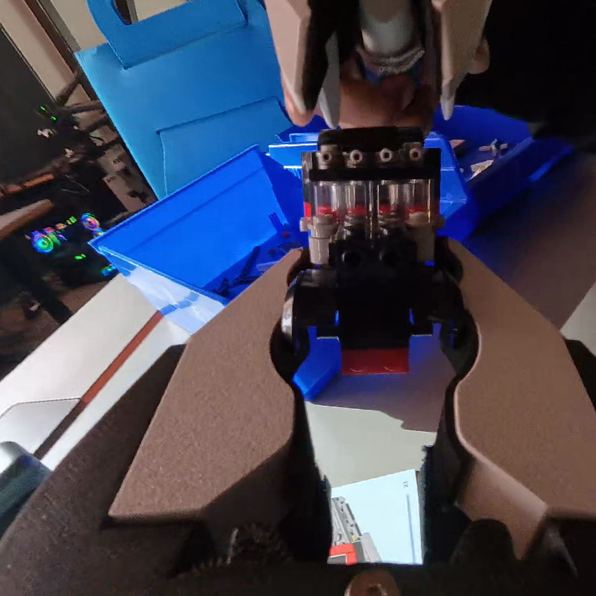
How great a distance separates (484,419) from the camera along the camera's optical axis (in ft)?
0.237

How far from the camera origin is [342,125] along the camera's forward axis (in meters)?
0.221

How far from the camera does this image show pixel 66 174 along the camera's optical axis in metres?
3.312

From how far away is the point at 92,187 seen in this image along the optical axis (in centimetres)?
448.1

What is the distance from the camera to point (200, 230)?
1.725ft

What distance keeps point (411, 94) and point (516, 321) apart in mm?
164

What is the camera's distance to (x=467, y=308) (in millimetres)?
98

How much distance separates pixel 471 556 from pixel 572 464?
23 mm

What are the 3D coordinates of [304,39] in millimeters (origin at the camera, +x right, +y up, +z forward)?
(4, 76, 134)

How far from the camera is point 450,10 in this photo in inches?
4.80

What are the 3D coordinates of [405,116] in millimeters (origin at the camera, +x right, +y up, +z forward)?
(56, 92, 220)

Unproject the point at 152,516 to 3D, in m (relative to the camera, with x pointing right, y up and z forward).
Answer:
(-0.019, -0.030, 0.067)

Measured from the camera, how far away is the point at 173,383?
89 millimetres

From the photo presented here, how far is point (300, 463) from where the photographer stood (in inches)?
3.07
